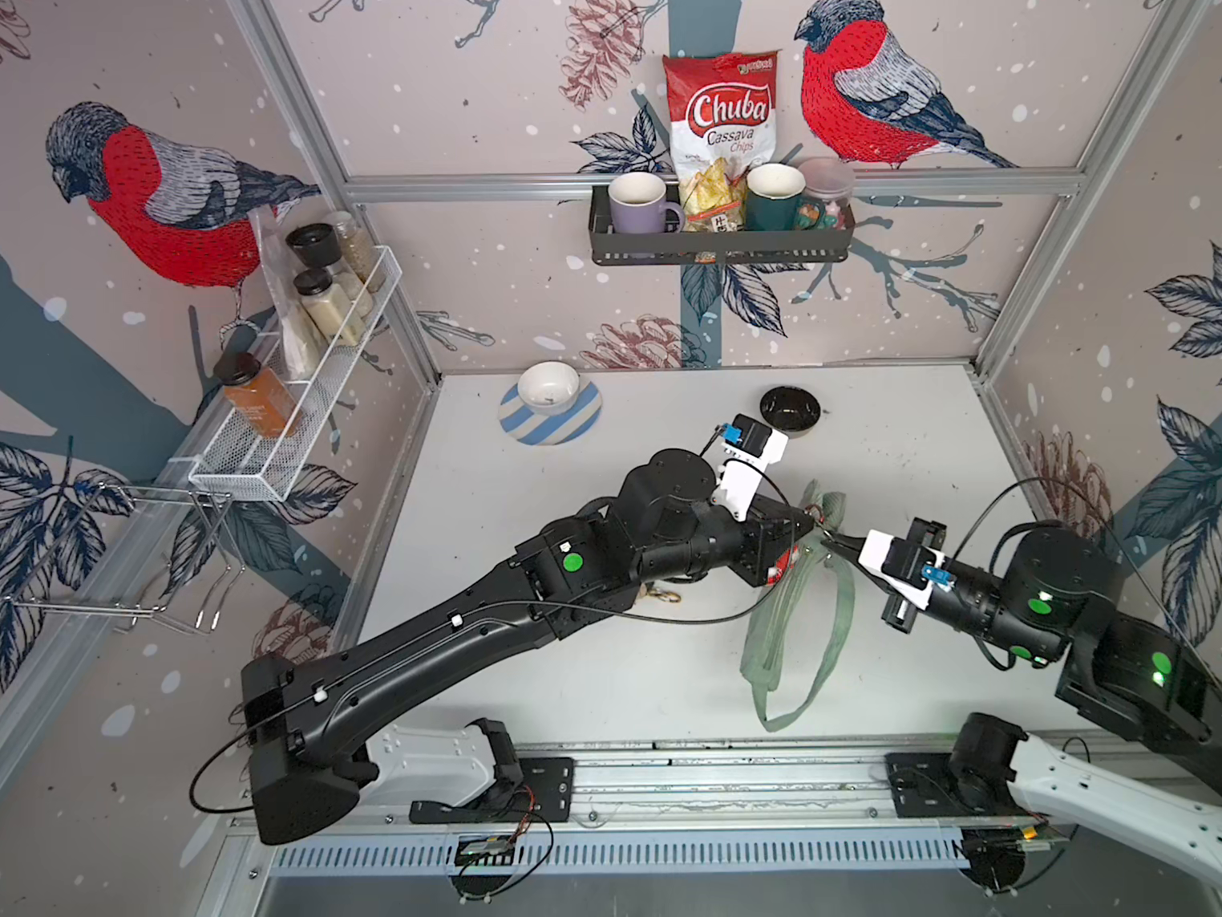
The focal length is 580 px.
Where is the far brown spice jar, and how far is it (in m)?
(367, 260), 0.880 m
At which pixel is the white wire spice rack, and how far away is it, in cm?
(330, 326), 78.7 cm
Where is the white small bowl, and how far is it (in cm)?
(550, 387), 116.1 cm
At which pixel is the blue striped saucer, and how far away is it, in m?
(526, 424), 1.140 m
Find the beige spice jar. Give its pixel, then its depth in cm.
(329, 306), 77.2 cm
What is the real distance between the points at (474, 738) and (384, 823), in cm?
23.9
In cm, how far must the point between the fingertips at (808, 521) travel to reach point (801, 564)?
5.9
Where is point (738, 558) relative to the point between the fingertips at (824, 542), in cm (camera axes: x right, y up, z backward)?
-9.0, -0.6, 4.0
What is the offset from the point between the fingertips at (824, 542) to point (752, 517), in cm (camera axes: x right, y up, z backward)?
-7.9, 3.5, 5.9
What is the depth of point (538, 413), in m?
1.139
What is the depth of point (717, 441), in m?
0.531
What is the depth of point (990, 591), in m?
0.492
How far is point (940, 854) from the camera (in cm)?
70.6
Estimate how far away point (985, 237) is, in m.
1.073
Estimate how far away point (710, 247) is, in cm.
88.4
